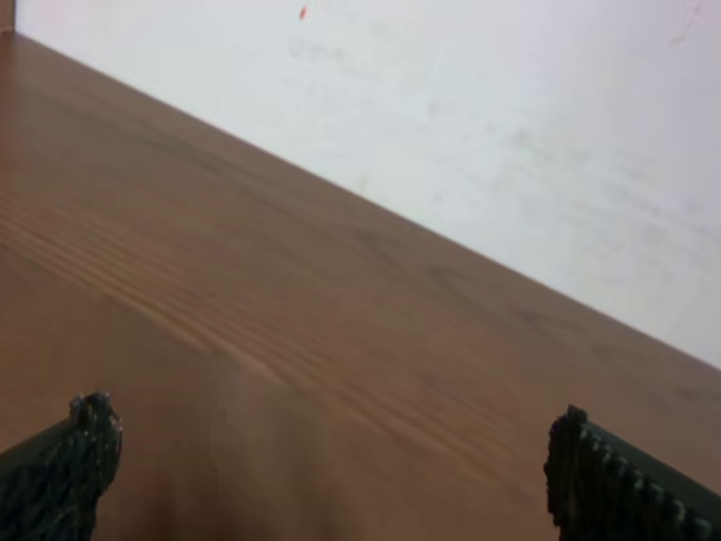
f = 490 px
From the viewpoint of this photo, the point at (314, 436) is two hundred ninety-eight millimetres away.
From the viewpoint of this photo, the point at (651, 356) is six hundred millimetres away.
The scene depth at the point at (59, 290) is three hundred two millimetres.
In the depth comparison of the point at (56, 41) and the point at (153, 160), the closer one is the point at (153, 160).
From the lens, the point at (229, 158) is about five hundred fifty-five millimetres away.
The point at (699, 420) lies at roughly five hundred twenty-five millimetres from the camera.
